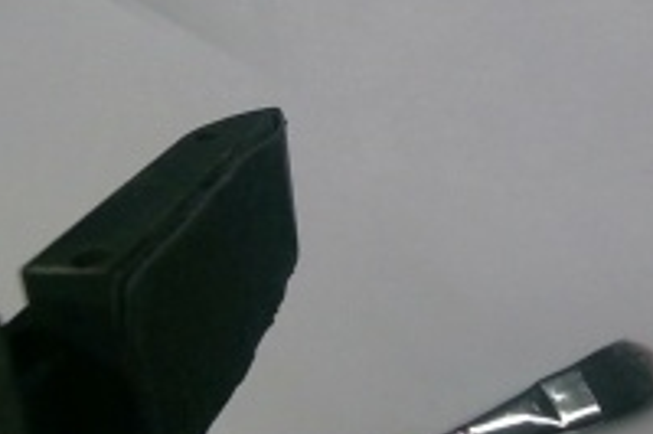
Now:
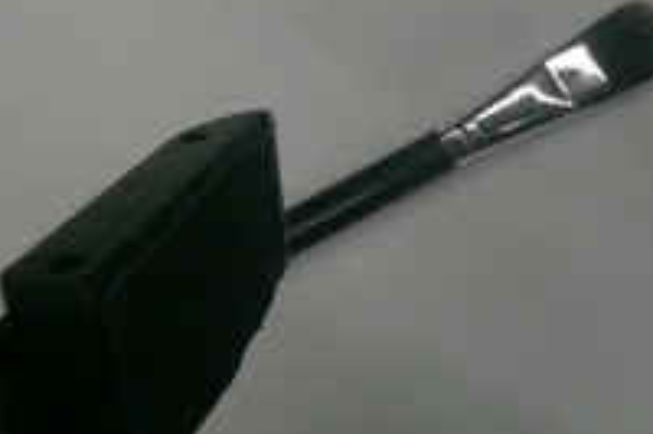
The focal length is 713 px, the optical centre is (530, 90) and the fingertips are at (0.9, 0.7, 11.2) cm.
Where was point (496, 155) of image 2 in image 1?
out of view
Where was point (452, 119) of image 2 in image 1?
[447, 428]
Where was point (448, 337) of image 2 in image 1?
out of view
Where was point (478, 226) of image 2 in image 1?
out of view
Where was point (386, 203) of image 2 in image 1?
out of view
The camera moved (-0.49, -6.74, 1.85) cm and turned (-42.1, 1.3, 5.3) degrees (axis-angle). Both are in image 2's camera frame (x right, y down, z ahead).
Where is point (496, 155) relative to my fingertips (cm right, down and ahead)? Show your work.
Same point in image 1: out of view, so can't triangulate
Depth by eye ~ 19.3 cm
Right of the camera = (x - centre x) * depth / focal length = (496 - 530) * 19.3 / 713 = -0.9 cm
Down from the camera = (y - centre y) * depth / focal length = (155 - 90) * 19.3 / 713 = 1.8 cm
From the fingertips = (right, down, depth) - fingertips = (-0.9, 1.8, 19.3) - (0.9, 0.7, 11.2) = (-1.8, 1.1, 8.1) cm
Between the fingers? no
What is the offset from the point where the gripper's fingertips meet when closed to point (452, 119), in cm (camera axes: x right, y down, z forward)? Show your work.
Same point in image 1: (447, 428)
Lens distortion: small
Without the rotation = (447, 428) rotated by (42.1, -1.3, -5.3) degrees = (441, -117)
Parallax in y = -117 - 119 = -236 px
Pixels from centre = -117 - 90 = -207 px
Depth = (focal length * move down - pixels from centre * move ahead) / parallax = (713 * (-6.74) - (-207) * 1.85) / (-236) = (-4805.62 - (-382.95)) / (-236) = -4422.67 / (-236) = 18.7 cm
Right of the camera = (x - centre x) * depth / focal length = (452 - 530) * 18.7 / 713 = -2.0 cm
Down from the camera = (y - centre y) * depth / focal length = (119 - 90) * 18.7 / 713 = 0.8 cm
From the fingertips = (right, down, depth) - fingertips = (-2.0, 0.8, 18.7) - (0.9, 0.7, 11.2) = (-2.9, 0.1, 7.5) cm
Between the fingers? no
